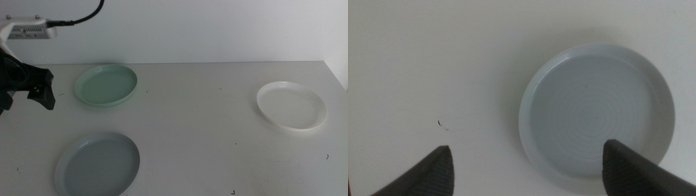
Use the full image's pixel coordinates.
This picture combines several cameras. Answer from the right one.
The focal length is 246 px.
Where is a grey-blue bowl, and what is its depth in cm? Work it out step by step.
Position in the image: (596, 117)
Opposite edges: (526, 154), (663, 78)
Size in pixels = √((663 − 526)² + (154 − 78)²) = 157 px
Physical size ≈ 17.6 cm
Depth = focal length × physical size ÷ size in pixels = 246 × 17.6 ÷ 157 = 27.6 cm
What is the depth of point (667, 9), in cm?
29.9
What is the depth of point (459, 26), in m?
0.298
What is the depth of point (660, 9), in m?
0.299
